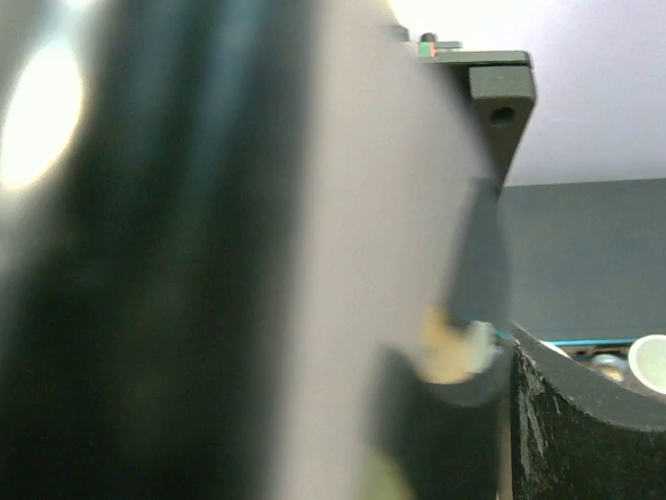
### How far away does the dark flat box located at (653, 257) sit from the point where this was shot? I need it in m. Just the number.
0.590

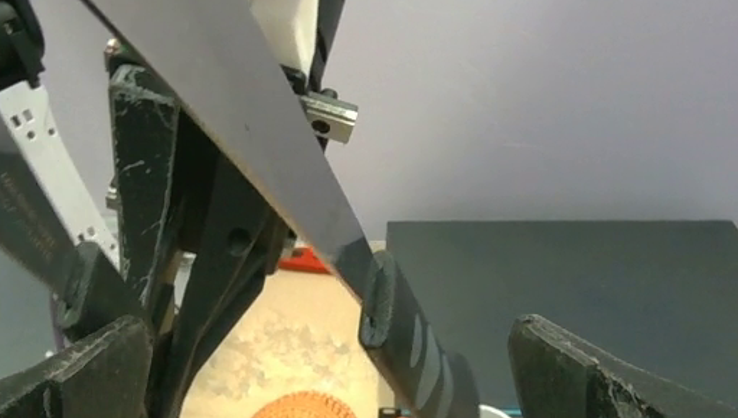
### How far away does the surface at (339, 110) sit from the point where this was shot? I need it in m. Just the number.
0.202

